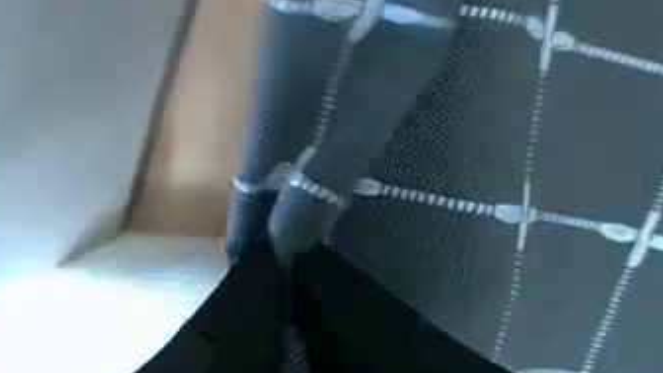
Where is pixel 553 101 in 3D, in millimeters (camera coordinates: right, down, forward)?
(48, -19, 150)

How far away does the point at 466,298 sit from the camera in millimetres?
146

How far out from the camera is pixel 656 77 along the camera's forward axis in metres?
0.15

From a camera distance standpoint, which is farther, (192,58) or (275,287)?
(192,58)

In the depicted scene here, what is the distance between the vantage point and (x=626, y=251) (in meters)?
0.16

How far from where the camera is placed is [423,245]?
14.1cm

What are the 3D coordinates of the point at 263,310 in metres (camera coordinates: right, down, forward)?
(-0.008, 0.015, 0.076)

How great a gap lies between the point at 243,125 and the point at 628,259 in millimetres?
96

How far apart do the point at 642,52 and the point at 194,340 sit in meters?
0.13

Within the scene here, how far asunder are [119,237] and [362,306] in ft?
0.35

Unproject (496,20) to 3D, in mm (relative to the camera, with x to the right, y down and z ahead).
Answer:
(34, -36, 142)

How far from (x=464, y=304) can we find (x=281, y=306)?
75 mm

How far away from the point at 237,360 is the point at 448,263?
0.285ft

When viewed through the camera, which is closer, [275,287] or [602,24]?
[275,287]

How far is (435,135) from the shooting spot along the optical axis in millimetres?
139

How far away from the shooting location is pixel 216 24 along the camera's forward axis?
0.521 ft

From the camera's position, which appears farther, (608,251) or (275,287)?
(608,251)

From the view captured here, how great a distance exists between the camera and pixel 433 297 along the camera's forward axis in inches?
5.66

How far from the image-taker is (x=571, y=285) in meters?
0.16

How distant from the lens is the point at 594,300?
0.526ft

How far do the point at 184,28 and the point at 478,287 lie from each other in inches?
3.69
